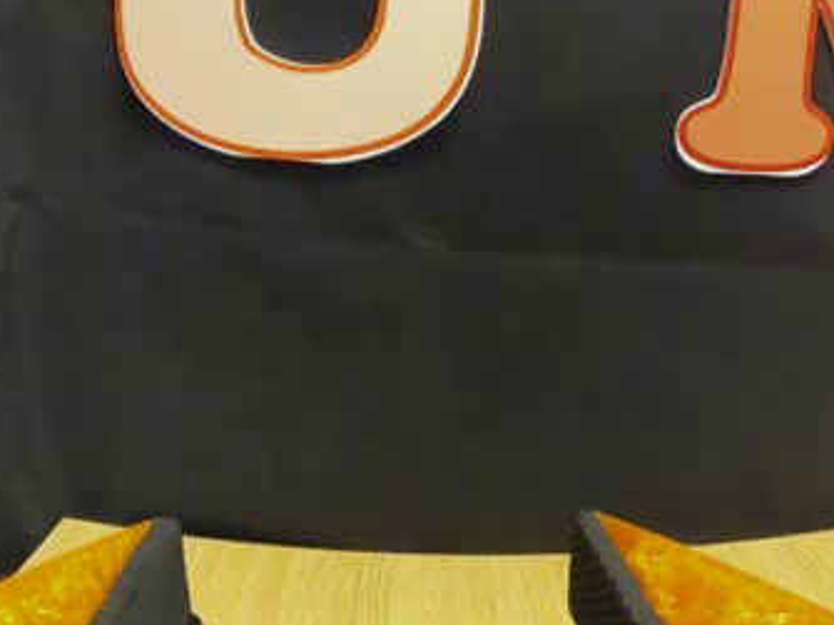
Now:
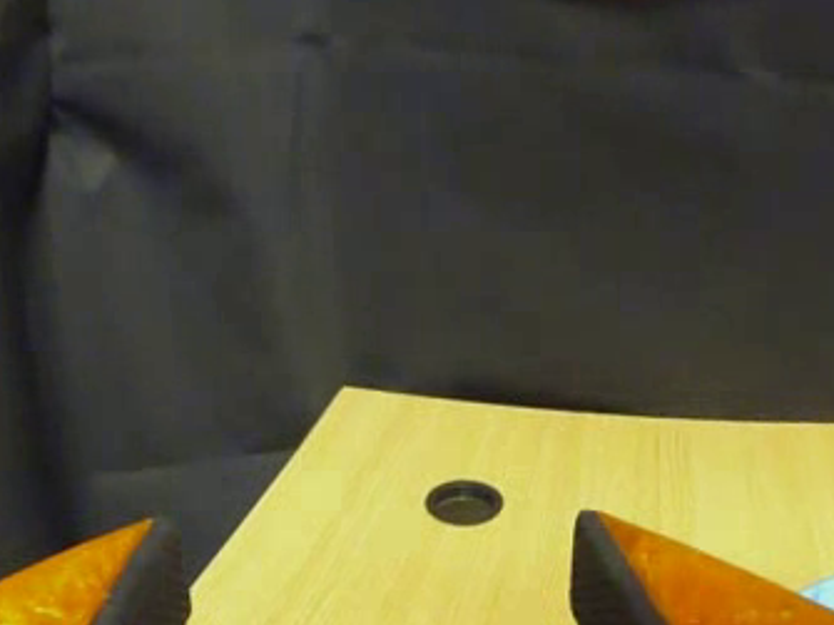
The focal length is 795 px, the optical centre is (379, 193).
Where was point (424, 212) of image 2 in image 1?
[116, 361]
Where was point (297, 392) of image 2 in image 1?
[13, 522]
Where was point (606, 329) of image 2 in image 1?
[291, 474]
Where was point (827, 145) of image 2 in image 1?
[493, 305]
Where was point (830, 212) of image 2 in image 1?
[499, 367]
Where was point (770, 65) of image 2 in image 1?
[434, 231]
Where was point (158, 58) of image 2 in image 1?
out of view
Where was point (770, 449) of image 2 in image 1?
[459, 585]
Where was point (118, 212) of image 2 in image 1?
out of view
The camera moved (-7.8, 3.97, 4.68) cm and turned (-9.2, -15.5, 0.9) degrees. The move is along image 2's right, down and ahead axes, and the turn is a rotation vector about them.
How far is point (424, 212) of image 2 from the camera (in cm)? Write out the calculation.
In image 1: (116, 361)
Lens distortion: too large to triangulate
Depth ≈ 65.5 cm
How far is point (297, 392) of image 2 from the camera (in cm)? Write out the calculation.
In image 1: (13, 522)
Lens distortion: too large to triangulate
Depth ≈ 71.8 cm
